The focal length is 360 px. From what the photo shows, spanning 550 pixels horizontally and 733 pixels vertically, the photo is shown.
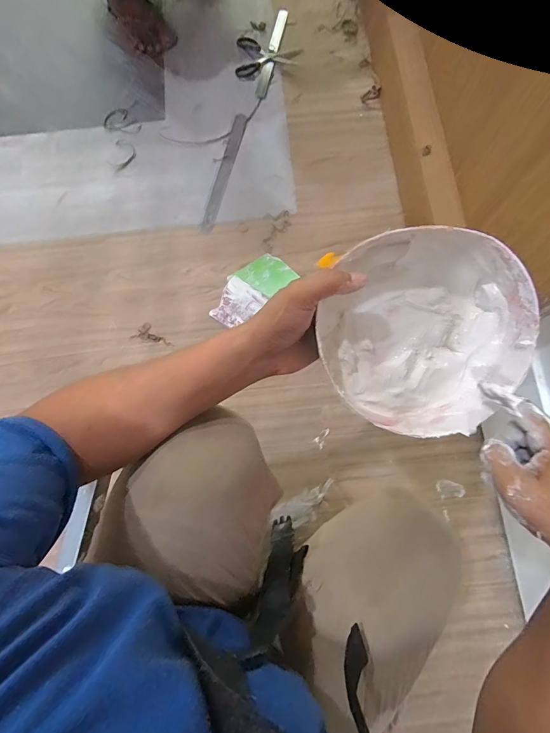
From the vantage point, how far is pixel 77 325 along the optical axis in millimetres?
774

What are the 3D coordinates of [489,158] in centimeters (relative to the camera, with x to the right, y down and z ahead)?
(33.5, -32.5, 56.1)

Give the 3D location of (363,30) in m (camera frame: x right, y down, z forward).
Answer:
(0.228, -0.863, 0.922)

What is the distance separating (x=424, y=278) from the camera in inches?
14.27

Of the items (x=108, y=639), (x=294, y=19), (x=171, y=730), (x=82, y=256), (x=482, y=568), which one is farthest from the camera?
(x=294, y=19)

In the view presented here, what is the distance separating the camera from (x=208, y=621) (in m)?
0.329

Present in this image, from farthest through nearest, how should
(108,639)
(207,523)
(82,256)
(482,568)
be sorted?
(82,256), (482,568), (207,523), (108,639)

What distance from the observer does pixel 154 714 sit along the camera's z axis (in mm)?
180

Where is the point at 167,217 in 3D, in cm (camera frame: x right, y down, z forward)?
(-24.7, -34.4, 82.9)

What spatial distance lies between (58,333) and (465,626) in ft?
3.177

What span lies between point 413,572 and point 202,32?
4.226 ft

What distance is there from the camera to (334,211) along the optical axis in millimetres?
827

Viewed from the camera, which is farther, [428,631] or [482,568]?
[482,568]

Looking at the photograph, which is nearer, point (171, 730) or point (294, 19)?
point (171, 730)

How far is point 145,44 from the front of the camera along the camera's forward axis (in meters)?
0.924

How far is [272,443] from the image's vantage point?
70.9 centimetres

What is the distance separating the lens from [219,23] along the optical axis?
0.955 meters

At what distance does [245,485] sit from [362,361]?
17.9 centimetres

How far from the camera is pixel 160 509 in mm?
335

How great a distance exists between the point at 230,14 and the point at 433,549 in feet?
4.277

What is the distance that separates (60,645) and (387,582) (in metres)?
0.339

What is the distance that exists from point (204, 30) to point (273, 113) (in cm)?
32.8
